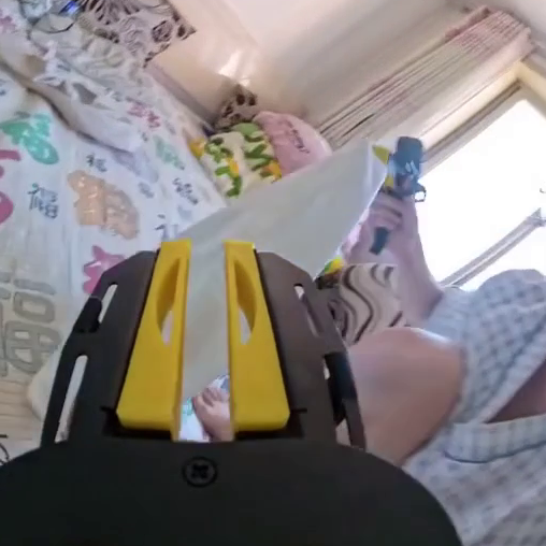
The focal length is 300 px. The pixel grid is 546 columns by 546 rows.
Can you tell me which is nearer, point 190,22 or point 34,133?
point 34,133

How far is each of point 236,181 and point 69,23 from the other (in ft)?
3.76

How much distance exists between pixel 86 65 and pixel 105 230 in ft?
2.81

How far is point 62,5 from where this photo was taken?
773 mm

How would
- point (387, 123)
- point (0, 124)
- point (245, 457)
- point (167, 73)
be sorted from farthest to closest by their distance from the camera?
point (387, 123), point (167, 73), point (0, 124), point (245, 457)

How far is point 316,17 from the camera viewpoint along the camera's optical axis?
1.84 meters

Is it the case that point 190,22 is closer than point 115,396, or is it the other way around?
point 115,396

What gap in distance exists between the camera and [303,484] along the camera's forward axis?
0.168ft

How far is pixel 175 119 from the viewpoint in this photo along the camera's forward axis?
1442 mm

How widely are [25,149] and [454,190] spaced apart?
8.587 ft

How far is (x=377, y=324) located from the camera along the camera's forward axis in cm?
132.0

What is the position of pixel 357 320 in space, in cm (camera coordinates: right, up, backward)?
(38.7, -21.9, -136.8)

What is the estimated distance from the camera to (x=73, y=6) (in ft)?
2.69

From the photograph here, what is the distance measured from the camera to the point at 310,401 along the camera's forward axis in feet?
0.23

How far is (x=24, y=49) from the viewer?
1.755ft

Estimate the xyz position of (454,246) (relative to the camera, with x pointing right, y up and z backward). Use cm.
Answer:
(138.7, 15.9, -211.5)

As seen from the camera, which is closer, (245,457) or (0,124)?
(245,457)

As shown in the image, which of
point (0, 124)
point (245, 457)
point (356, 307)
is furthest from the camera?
point (356, 307)

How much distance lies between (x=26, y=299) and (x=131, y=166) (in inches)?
24.61

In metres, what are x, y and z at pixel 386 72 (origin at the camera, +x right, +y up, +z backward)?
(1.030, 1.603, -2.109)

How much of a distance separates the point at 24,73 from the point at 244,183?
45.26 inches

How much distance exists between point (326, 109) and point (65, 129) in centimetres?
223.0

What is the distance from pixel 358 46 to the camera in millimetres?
2184
